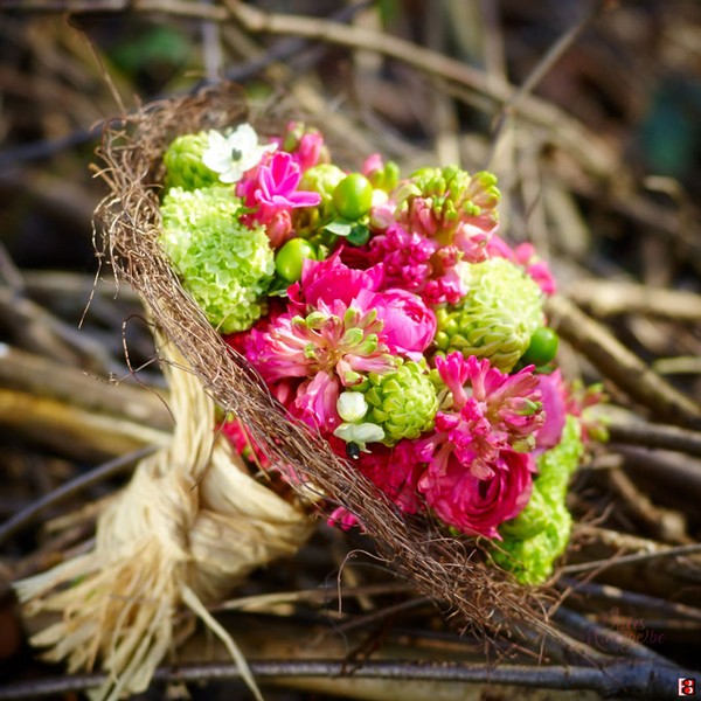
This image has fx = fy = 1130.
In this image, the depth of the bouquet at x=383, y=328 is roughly 0.475 m.
